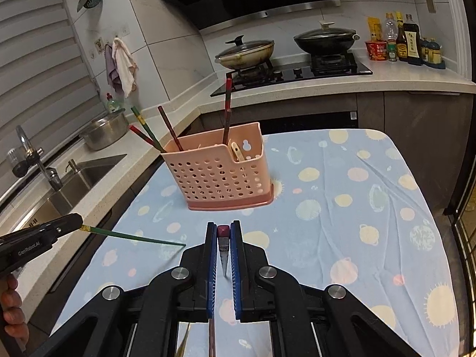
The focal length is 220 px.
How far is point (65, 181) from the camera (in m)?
0.823
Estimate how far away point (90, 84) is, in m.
1.056
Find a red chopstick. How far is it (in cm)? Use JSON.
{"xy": [178, 144], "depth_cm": 44.3}
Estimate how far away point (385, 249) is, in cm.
25.5
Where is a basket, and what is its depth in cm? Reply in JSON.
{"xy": [212, 180], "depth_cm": 41.1}
